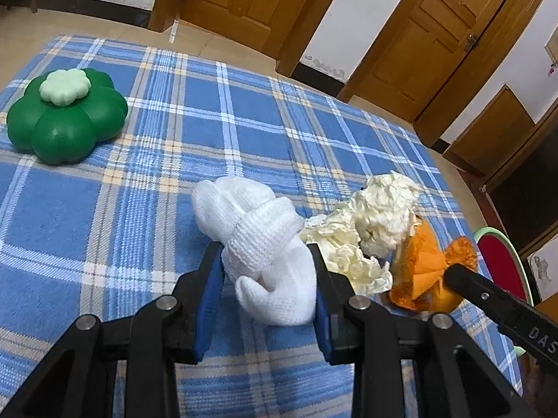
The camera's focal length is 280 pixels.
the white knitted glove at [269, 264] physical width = 3.6 centimeters
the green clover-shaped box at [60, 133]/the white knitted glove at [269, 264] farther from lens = the green clover-shaped box
